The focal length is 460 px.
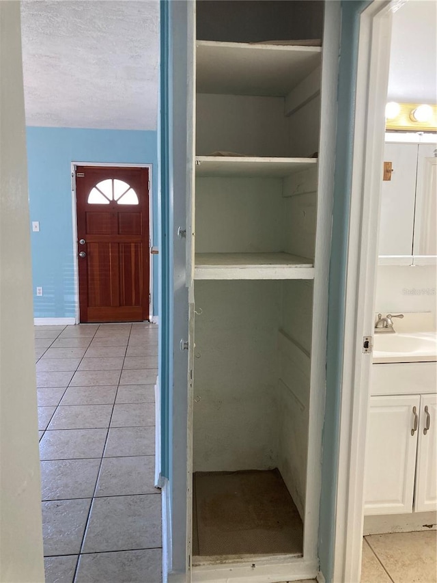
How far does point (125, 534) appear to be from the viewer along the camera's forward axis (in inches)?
78.8

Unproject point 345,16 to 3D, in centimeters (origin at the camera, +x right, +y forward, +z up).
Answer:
(41, 148, 88)

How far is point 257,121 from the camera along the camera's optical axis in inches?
80.4

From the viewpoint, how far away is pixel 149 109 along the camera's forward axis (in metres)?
4.39

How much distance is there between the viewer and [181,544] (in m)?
1.67

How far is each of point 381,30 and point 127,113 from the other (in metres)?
3.58

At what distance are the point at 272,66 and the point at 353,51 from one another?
0.30m

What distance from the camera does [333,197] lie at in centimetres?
159

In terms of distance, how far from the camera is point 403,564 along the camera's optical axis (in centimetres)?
185

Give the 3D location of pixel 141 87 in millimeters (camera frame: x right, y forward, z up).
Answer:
(-610, 3686, 1621)

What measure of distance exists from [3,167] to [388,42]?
137 centimetres

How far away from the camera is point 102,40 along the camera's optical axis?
276cm

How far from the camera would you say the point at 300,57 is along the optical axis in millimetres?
1568

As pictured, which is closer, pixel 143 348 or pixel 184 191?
pixel 184 191

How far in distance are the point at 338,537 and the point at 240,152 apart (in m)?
1.57

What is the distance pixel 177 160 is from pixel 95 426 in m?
2.05

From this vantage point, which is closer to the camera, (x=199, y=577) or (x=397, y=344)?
(x=199, y=577)

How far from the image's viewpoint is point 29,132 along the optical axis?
5.24 metres

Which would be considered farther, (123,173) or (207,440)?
(123,173)

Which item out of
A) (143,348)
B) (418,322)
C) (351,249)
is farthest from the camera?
(143,348)

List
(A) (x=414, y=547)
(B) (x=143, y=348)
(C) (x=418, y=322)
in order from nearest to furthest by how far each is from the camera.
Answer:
(A) (x=414, y=547), (C) (x=418, y=322), (B) (x=143, y=348)

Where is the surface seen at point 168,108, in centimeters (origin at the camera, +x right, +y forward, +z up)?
(-19, 177, 70)

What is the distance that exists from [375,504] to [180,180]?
5.06 feet
